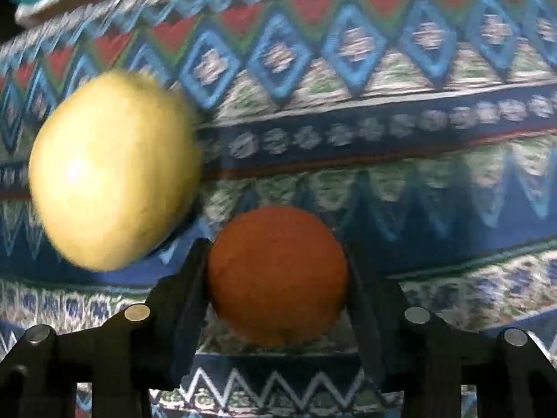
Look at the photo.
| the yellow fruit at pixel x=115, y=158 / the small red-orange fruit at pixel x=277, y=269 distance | 0.062 metres |
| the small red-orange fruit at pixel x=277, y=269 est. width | 0.041 metres |
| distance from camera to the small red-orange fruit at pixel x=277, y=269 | 0.091 metres |
